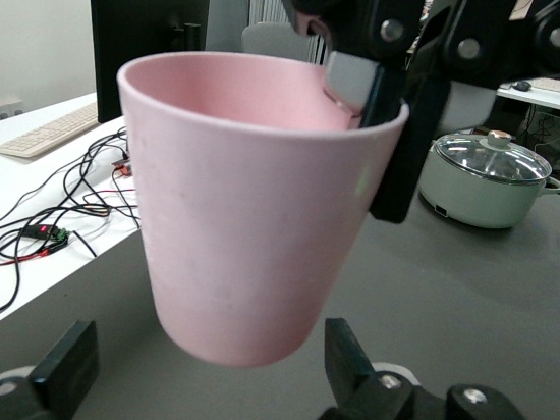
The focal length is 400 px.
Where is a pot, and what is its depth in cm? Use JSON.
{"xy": [480, 180], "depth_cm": 82.9}
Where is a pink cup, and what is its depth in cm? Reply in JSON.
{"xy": [258, 184], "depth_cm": 11.4}
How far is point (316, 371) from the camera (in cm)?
57.2
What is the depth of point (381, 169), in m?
0.13
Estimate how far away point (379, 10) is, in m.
0.13
